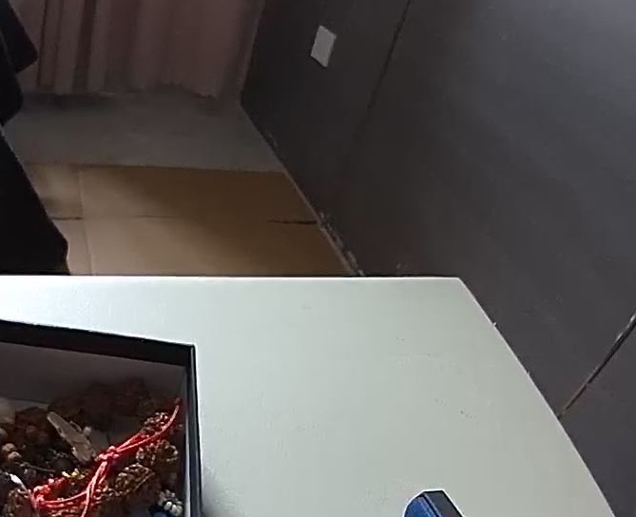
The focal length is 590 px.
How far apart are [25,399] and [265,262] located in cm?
98.2

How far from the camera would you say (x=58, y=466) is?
8.98 inches

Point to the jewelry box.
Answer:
(78, 466)

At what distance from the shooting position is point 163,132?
1561 mm

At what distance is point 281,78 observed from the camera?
63.65 inches

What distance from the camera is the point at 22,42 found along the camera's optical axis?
1.087m

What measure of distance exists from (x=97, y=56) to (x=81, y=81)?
0.089 metres

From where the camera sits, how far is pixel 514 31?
88.4cm

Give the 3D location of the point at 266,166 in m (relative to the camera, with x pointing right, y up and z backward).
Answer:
(-0.135, 0.251, -1.590)

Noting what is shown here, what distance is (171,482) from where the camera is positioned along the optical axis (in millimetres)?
231

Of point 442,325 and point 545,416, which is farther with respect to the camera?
point 442,325

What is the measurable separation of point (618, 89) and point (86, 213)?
1.033 meters

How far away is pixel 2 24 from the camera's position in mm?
1011

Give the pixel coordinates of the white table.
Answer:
(335, 399)

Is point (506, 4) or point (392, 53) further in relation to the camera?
point (392, 53)

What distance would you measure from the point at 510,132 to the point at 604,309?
12.61 inches

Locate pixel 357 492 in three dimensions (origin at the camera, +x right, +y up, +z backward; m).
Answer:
(0.026, -0.128, -0.308)

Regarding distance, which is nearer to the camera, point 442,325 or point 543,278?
point 442,325

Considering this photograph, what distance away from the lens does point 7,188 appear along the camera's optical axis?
0.766m
